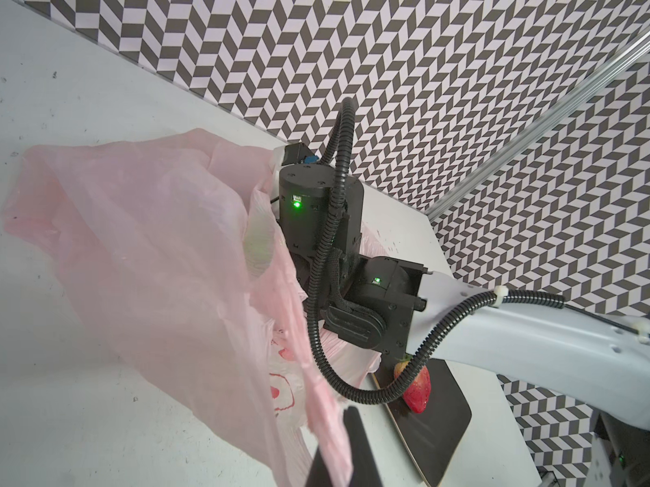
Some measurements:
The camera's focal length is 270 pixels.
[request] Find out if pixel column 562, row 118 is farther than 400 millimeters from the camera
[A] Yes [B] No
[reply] A
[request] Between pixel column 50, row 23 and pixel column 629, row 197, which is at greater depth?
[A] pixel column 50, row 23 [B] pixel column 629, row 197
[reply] B
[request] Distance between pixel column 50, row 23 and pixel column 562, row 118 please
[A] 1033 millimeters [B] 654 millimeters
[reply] A
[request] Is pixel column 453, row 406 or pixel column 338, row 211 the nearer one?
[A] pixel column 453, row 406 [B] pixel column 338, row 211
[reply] B
